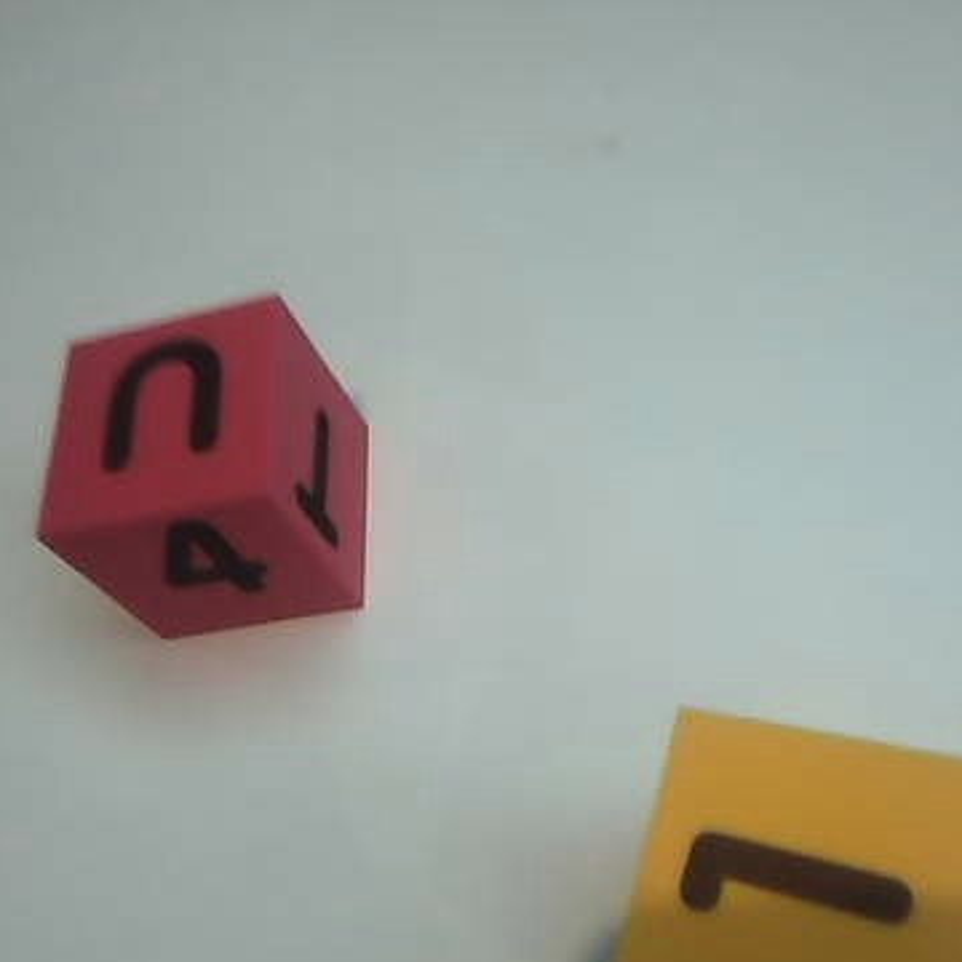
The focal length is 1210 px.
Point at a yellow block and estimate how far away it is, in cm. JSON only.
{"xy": [829, 931], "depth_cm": 16.9}
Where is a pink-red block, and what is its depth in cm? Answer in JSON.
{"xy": [207, 458], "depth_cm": 24.1}
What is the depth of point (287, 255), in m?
0.333
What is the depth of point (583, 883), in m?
0.233
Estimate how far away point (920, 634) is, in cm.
23.5
